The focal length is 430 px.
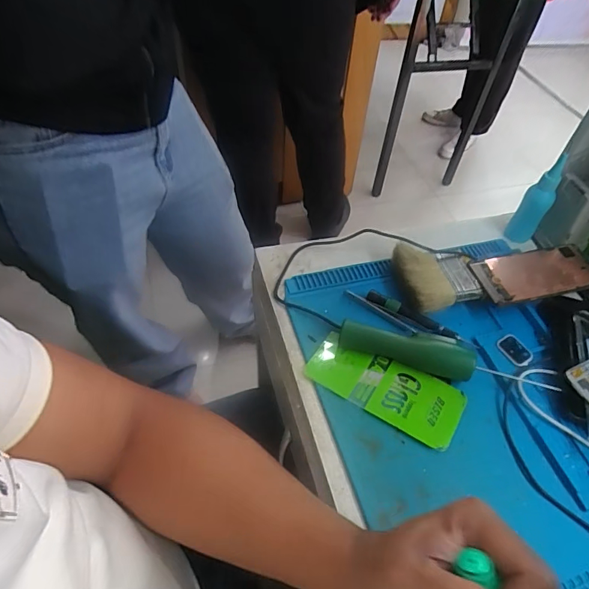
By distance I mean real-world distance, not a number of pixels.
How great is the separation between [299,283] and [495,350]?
230 millimetres

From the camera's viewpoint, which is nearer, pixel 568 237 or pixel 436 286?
pixel 436 286

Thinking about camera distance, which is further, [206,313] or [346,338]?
[206,313]

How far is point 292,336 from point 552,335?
290 mm

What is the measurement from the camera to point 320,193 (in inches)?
62.94

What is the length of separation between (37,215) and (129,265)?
0.15 metres

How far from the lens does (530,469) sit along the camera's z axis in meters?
0.37

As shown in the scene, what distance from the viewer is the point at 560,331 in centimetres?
46.0

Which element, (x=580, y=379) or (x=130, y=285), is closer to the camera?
(x=580, y=379)

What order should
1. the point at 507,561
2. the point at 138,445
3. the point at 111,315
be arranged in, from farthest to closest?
1. the point at 111,315
2. the point at 138,445
3. the point at 507,561

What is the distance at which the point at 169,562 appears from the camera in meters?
0.35

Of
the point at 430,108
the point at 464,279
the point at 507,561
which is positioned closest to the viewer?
the point at 507,561

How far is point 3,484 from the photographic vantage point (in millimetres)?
227

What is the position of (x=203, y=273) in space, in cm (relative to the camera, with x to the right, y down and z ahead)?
(-18.0, -3.9, 89.4)

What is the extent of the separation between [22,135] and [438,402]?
51.9cm

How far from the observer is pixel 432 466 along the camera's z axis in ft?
1.21

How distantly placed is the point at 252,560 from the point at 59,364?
0.19m

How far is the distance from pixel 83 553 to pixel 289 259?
1.155 ft

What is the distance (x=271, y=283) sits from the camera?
1.650 ft

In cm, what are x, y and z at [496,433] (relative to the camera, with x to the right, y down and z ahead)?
(19.3, 13.3, 39.1)

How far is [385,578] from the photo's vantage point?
0.656ft

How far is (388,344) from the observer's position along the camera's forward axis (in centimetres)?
43.1

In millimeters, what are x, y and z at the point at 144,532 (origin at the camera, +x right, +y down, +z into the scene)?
(-118, 190, 340)
